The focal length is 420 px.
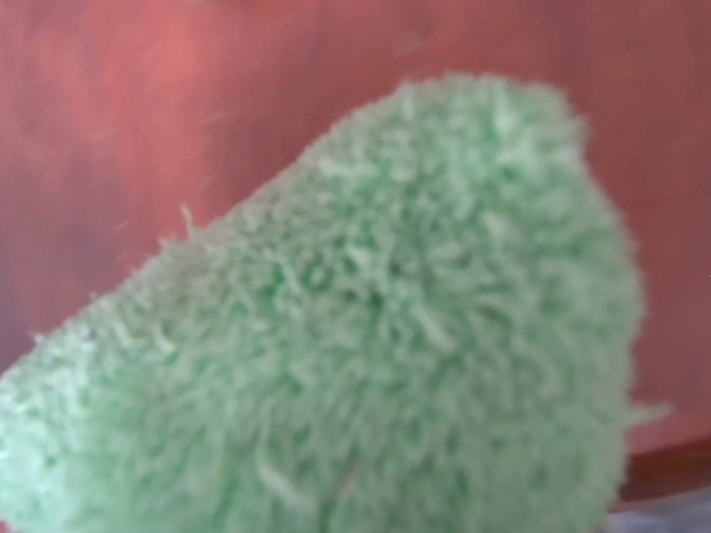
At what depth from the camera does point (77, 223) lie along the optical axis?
0.124 meters

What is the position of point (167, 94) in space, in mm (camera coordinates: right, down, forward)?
(-46, -39, 101)

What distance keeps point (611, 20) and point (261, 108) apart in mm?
70

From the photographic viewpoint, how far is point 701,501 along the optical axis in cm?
9.4

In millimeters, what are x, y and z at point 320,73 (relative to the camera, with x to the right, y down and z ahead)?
(-8, -39, 88)

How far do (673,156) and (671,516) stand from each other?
0.248 feet

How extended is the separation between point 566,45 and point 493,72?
1.3 centimetres

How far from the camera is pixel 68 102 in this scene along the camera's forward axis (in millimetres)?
110

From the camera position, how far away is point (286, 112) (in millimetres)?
93

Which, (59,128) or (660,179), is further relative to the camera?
(59,128)

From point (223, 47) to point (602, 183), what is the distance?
0.084 metres

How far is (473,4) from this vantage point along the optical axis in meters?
0.076

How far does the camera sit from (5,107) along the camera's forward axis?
118mm

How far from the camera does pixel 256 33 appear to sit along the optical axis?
0.089m

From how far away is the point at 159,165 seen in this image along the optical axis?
0.108m

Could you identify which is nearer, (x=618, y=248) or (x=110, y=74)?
(x=618, y=248)

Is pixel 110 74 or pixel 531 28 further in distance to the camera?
pixel 110 74
